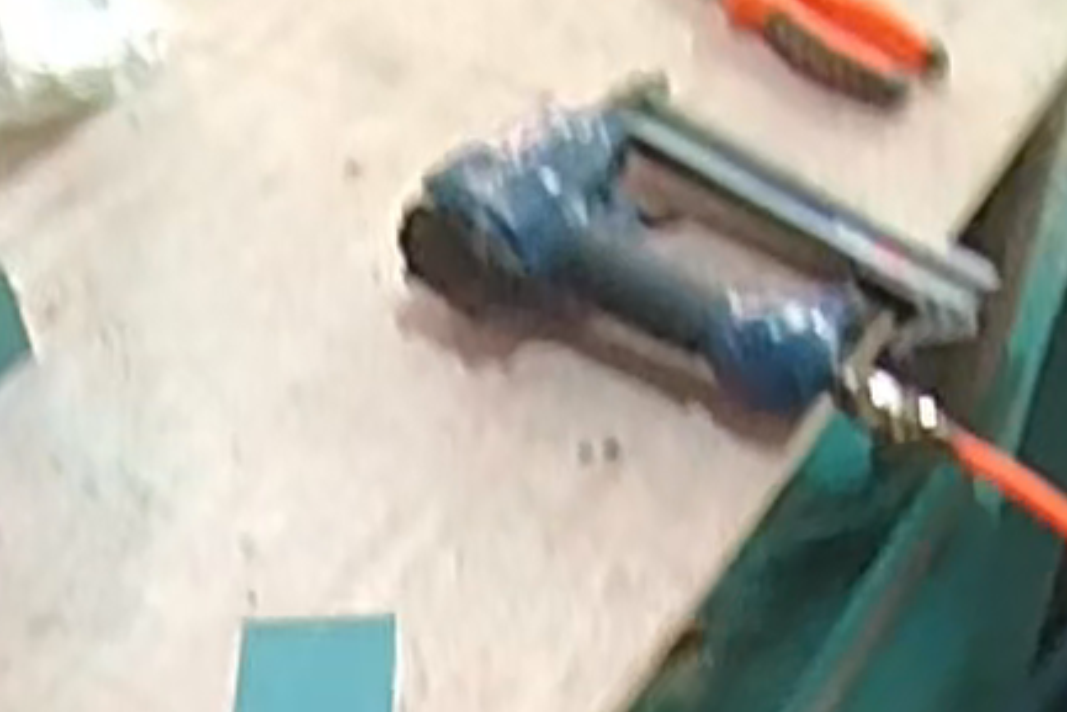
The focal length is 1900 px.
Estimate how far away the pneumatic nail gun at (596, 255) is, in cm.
85.7
